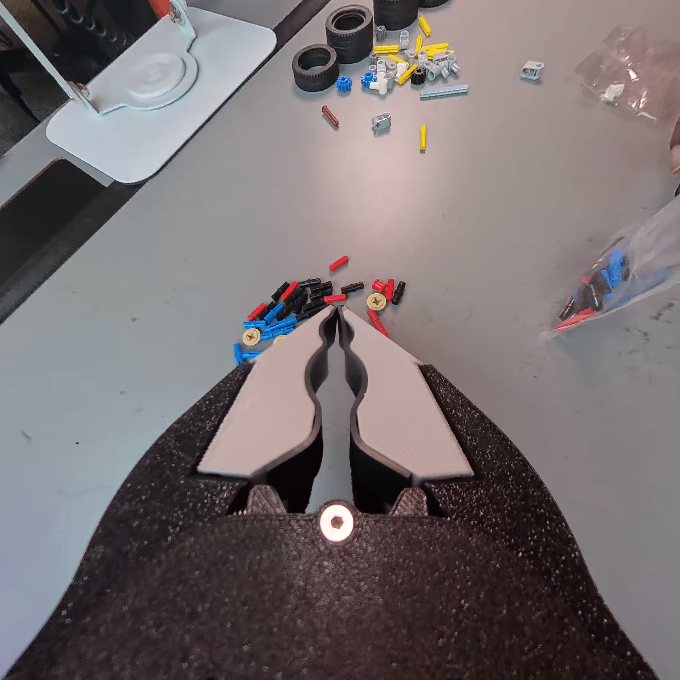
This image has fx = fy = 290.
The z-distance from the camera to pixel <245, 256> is 223 mm.
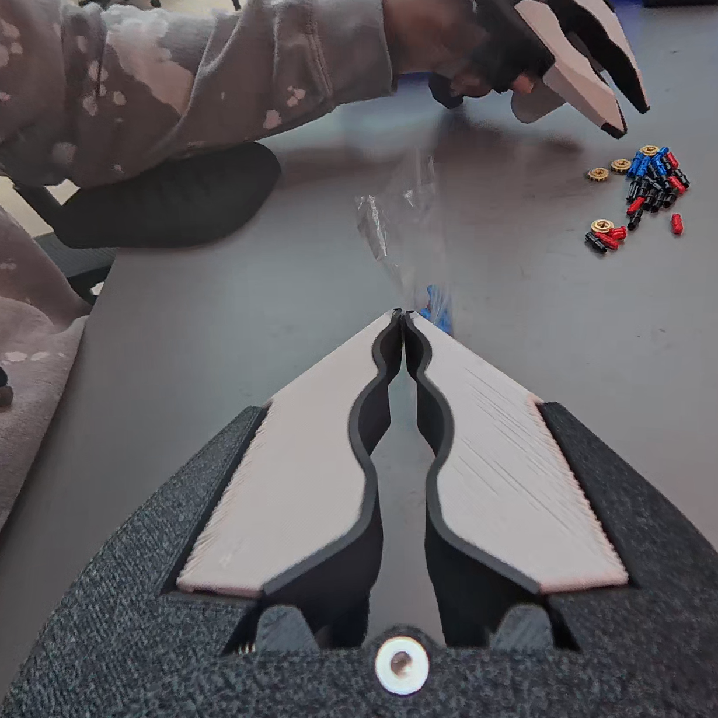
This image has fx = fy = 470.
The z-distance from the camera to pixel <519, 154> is 342 mm.
